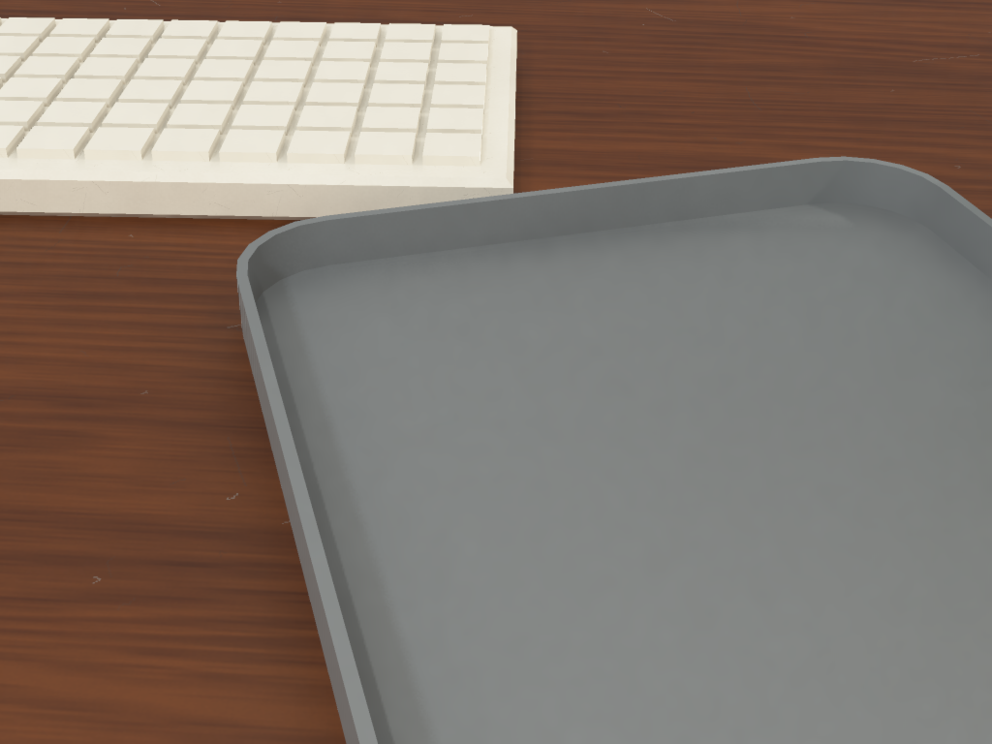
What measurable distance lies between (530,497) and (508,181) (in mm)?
127

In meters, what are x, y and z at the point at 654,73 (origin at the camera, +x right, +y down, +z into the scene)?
(0.056, -0.106, 0.480)

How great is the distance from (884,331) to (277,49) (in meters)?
0.227

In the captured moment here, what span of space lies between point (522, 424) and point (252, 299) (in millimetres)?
70

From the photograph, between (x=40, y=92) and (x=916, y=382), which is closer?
(x=916, y=382)

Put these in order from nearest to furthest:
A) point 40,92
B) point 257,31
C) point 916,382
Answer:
point 916,382
point 40,92
point 257,31

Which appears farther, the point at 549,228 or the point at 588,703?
the point at 549,228

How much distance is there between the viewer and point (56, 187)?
0.374 m

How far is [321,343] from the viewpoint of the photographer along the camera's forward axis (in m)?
0.320

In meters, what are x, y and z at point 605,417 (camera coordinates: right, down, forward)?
(0.024, 0.010, 0.296)

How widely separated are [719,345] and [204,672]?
0.147 metres

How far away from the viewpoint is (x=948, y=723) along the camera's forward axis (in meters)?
0.223

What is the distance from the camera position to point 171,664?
236mm

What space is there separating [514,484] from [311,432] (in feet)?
0.154

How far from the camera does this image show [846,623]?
0.242m

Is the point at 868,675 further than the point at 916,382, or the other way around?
the point at 916,382

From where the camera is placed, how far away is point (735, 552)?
0.258 metres

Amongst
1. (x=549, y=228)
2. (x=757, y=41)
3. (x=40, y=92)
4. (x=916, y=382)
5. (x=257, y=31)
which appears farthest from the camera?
(x=757, y=41)

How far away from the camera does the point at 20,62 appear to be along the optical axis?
440 millimetres

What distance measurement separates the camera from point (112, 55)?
44.2 cm

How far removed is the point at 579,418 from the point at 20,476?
0.389 feet

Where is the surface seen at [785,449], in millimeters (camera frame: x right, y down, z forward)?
(61, 16, 286)

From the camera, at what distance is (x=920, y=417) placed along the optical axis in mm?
297
